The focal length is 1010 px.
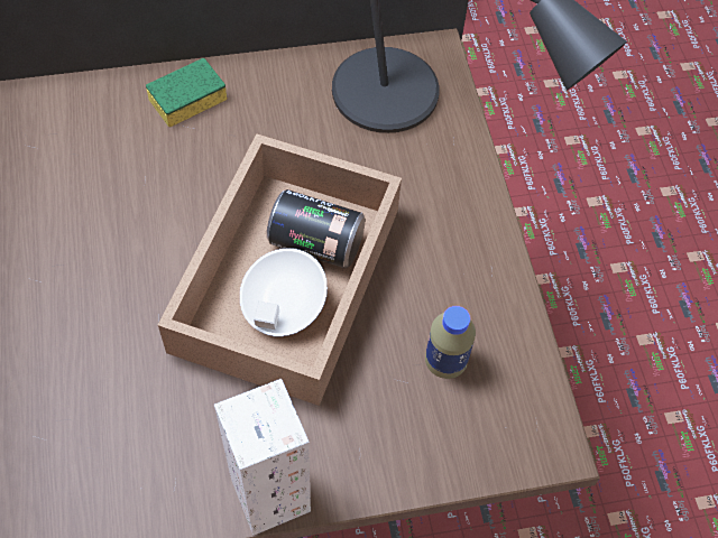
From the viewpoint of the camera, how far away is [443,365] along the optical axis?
1.201 metres

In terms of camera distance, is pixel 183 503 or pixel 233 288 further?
pixel 233 288

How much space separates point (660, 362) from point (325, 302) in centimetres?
115.9

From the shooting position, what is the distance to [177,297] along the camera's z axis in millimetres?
1189

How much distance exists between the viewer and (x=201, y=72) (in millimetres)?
1422

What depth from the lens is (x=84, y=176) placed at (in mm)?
1364

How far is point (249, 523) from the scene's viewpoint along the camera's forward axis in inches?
43.66

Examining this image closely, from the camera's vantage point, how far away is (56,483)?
1147mm

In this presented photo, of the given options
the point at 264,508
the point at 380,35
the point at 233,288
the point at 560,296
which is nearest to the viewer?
the point at 264,508

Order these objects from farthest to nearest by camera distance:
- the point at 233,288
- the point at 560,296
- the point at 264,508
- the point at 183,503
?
the point at 560,296 → the point at 233,288 → the point at 183,503 → the point at 264,508

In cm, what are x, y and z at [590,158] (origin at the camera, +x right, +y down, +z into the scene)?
(56.6, -27.0, 246.5)

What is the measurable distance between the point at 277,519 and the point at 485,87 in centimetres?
168.3

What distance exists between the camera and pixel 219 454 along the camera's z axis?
1171 mm

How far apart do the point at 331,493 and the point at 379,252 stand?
324 millimetres

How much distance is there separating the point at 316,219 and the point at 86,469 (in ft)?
1.318

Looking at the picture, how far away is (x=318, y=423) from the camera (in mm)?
1195

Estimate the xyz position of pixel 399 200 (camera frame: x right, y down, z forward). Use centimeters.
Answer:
(5.5, -9.3, 136.2)

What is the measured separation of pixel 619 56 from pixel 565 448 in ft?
5.572

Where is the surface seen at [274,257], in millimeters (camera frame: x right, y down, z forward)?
(-107, -15, 1269)

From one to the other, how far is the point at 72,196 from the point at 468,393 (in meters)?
0.586

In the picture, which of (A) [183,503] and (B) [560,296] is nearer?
(A) [183,503]

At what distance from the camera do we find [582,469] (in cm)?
117.7

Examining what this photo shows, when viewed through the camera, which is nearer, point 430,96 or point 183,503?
point 183,503
